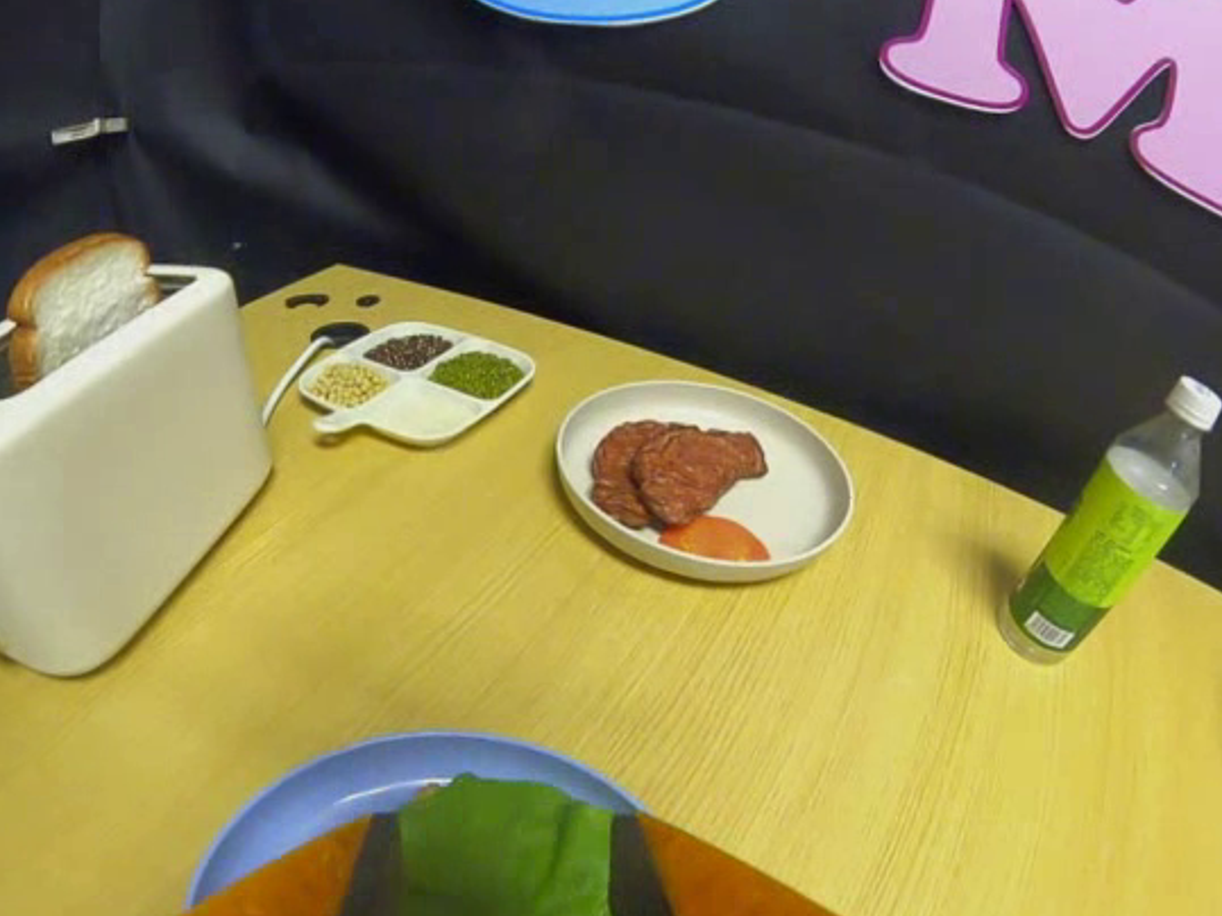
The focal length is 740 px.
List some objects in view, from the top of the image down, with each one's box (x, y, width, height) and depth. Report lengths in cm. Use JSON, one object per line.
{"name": "bread slice", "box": [7, 231, 154, 157], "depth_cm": 29.1}
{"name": "white divided dish", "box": [297, 322, 238, 125], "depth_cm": 53.9}
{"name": "green label bottle", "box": [1000, 376, 222, 288], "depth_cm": 28.3}
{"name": "white divided dish", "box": [555, 381, 300, 202], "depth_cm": 47.9}
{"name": "brown meat patty", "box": [589, 419, 82, 109], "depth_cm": 47.7}
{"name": "brown meat patty", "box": [633, 426, 133, 102], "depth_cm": 46.8}

